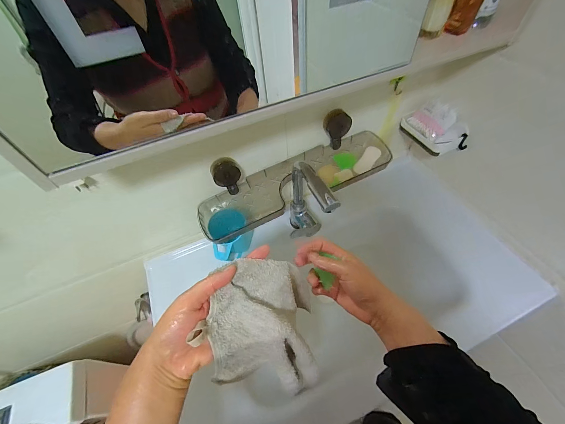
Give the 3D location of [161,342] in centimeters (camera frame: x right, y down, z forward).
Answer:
(-11.3, 12.2, 24.3)

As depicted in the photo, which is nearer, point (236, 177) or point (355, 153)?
point (236, 177)

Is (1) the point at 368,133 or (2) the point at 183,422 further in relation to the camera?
(1) the point at 368,133

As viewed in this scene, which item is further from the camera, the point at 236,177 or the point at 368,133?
the point at 368,133

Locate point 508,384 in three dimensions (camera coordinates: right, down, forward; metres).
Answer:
(0.685, 0.523, 0.788)

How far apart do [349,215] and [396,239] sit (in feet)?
0.51

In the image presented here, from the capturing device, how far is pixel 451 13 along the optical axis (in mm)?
442

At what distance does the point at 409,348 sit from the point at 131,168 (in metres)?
0.51

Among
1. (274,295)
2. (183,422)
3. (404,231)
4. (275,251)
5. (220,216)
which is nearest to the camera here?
(274,295)

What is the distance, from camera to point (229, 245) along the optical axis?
571 millimetres

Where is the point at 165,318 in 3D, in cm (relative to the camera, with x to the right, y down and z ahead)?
(-11.2, 10.1, 24.9)

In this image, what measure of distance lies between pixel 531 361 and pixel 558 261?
366 mm

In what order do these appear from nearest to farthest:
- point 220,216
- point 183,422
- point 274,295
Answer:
point 274,295
point 183,422
point 220,216

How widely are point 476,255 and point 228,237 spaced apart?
1.982 feet

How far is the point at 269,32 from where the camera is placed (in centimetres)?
208.0

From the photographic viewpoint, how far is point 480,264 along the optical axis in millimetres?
636

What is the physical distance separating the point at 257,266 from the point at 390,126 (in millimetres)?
550

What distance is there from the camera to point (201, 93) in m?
0.75

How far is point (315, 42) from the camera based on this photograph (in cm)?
120.6

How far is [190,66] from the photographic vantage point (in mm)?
708

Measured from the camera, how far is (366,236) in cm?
82.4

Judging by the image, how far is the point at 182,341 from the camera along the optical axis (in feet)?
0.81

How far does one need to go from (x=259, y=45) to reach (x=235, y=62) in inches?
63.72
